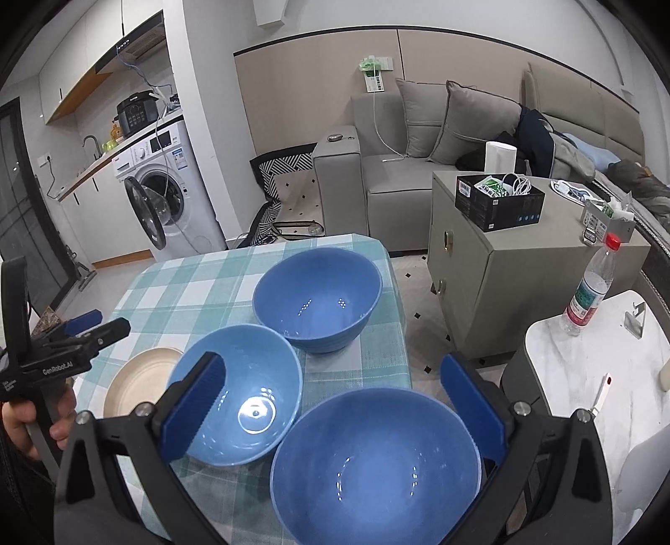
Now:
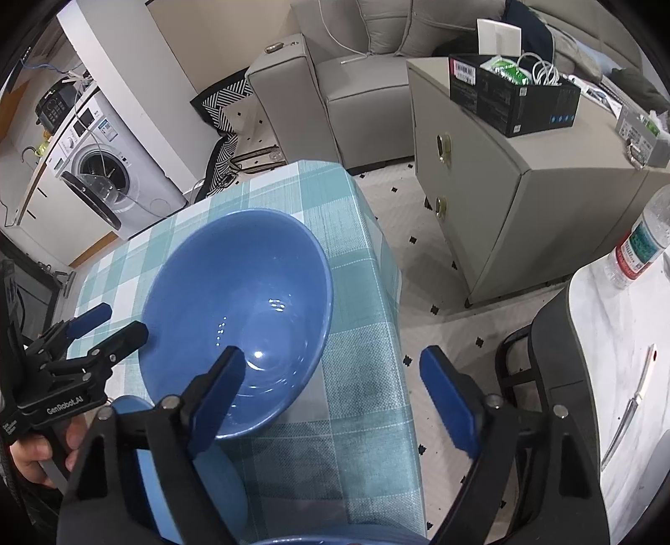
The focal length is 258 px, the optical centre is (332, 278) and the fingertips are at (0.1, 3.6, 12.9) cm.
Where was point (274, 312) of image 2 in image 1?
[336, 305]
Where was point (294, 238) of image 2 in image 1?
[360, 264]
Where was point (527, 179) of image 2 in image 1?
[492, 256]
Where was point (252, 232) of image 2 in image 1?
[330, 261]
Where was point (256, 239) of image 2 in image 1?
[331, 266]
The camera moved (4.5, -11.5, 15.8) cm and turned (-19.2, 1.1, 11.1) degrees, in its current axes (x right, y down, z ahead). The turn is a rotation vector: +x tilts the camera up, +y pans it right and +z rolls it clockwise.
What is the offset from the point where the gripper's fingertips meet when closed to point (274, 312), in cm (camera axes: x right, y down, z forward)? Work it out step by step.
Match in image 1: (336, 305)
Lens distortion: small
With the camera's turn undone = (336, 305) rotated by (19.2, -1.1, -11.1) degrees = (328, 217)
Disparity in y = 217 - 312 = -95 px
Pixels from centre = 217 - 278 = -61 px
Depth = (focal length × move down - pixels from centre × move ahead) / disparity = (258 × (-11.5) - (-61) × 15.8) / (-95) = (-2967 - (-963.8)) / (-95) = -2003.2 / (-95) = 21.1 cm
Right of the camera ≈ -4.9 cm
Down from the camera ≈ 2.9 cm
From the fingertips = (right, down, depth) - fingertips = (-4.9, 2.9, 21.1) - (0.1, 3.6, 12.9) = (-5.0, -0.7, 8.2) cm
Is that point where the fingertips would close? no
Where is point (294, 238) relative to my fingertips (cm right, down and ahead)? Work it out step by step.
Match in image 1: (360, 264)
Lens distortion: small
With the camera's turn undone = (360, 264) rotated by (19.2, -1.1, -11.1) degrees = (345, 168)
Disparity in y = 168 - 238 = -70 px
Pixels from centre = 168 - 278 = -110 px
Depth = (focal length × move down - pixels from centre × move ahead) / disparity = (258 × (-11.5) - (-110) × 15.8) / (-70) = (-2967 - (-1738)) / (-70) = -1229 / (-70) = 17.6 cm
Right of the camera = (x - centre x) × depth / focal length = (294 - 332) × 17.6 / 258 = -2.6 cm
Down from the camera = (y - centre y) × depth / focal length = (238 - 278) × 17.6 / 258 = -2.7 cm
From the fingertips = (right, down, depth) - fingertips = (-2.6, -2.7, 17.6) - (0.1, 3.6, 12.9) = (-2.7, -6.3, 4.7) cm
Is that point where the fingertips would close? no
